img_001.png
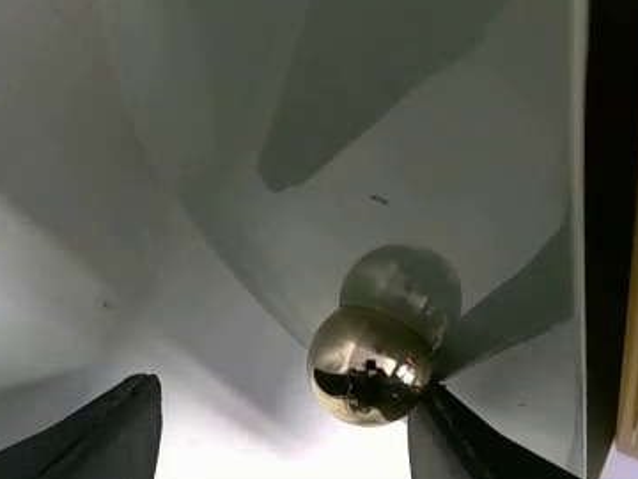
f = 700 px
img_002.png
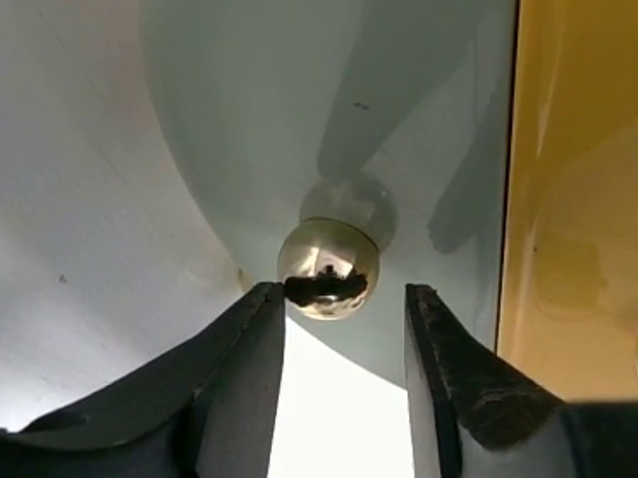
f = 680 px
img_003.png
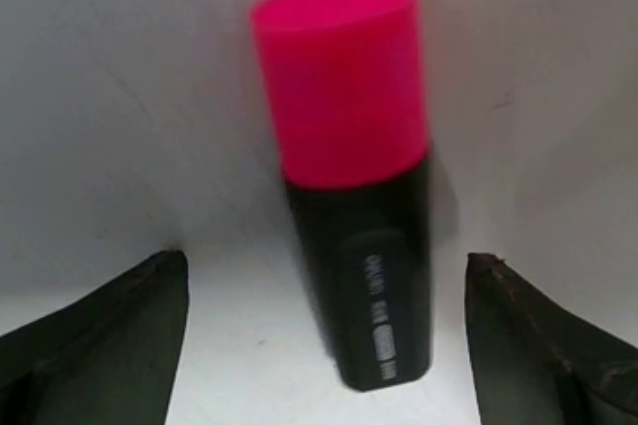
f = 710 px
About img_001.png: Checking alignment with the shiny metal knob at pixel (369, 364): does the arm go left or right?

right

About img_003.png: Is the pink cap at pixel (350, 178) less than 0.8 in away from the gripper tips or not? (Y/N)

N

